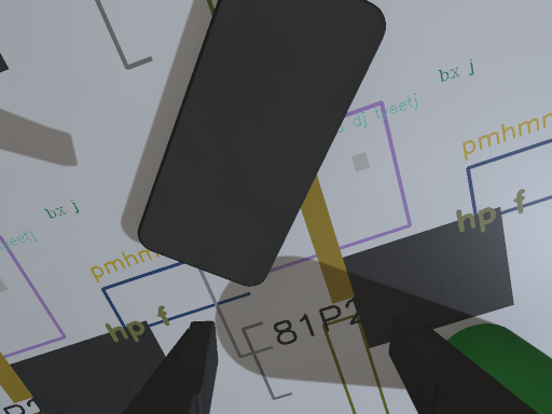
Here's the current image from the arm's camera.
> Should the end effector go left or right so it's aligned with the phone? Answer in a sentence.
Relative to my fingers, the phone is on my left.
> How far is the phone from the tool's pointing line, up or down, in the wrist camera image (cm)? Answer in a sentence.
Relative to where the jaws point in the wrist view, the phone is 5 centimetres up.
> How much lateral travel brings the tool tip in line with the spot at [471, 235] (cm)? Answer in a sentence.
Measured sideways from the fingers, the position of the spot at [471, 235] is 10 centimetres to the right.
